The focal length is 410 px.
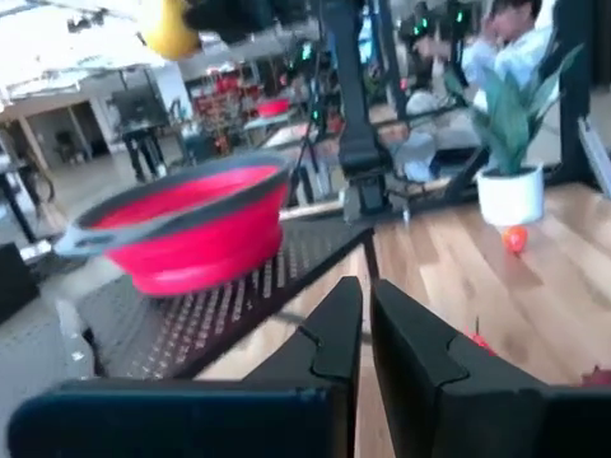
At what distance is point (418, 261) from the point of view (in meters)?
0.598

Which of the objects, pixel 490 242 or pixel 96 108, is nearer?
pixel 490 242

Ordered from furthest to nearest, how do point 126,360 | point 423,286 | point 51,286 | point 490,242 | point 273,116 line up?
point 51,286
point 273,116
point 490,242
point 423,286
point 126,360

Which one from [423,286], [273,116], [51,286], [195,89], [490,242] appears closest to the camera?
[423,286]

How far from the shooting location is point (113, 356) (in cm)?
28.7

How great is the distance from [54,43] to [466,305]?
4.785 metres

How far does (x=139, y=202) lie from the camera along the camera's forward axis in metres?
0.430

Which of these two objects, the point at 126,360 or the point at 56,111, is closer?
the point at 126,360

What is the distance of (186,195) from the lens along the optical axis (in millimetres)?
457

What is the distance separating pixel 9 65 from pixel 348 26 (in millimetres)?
4578

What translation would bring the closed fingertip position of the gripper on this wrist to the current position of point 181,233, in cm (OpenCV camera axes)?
(-10.2, -1.7, 18.2)

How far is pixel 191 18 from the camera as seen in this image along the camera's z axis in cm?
31.6

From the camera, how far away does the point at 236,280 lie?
13.89 inches

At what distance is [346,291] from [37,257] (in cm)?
433.5

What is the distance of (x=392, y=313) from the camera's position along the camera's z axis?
0.083m

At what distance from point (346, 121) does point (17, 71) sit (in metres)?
4.579

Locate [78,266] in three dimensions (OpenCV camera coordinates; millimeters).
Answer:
(-2031, 337, 3789)

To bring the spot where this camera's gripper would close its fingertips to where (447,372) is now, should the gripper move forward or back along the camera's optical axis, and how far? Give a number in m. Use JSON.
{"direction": "back", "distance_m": 0.049}

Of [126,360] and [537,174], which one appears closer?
[126,360]

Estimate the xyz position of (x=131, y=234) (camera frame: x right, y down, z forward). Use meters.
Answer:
(-0.112, 0.004, 0.272)

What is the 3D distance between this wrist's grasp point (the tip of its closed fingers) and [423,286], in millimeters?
447

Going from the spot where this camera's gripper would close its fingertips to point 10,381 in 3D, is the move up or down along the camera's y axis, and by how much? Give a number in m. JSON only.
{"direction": "down", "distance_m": 0.085}

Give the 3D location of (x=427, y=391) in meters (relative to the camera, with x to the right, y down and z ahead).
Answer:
(0.019, 0.025, 0.062)

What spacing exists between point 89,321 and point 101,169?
4451 mm

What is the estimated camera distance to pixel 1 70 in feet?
13.243

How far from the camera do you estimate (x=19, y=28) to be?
394.0 cm

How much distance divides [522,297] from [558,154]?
1.590 feet
